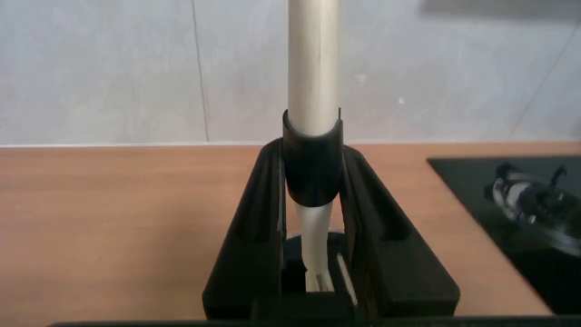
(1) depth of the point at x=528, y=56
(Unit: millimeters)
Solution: Roughly 642 mm.
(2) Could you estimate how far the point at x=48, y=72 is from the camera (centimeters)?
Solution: It's roughly 53.2 cm from the lens.
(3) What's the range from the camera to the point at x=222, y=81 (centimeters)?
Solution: 58.8 cm.
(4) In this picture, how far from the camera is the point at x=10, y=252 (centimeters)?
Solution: Maybe 39.0 cm.
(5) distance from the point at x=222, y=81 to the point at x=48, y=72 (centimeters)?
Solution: Around 31.5 cm.
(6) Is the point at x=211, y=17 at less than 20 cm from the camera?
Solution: no
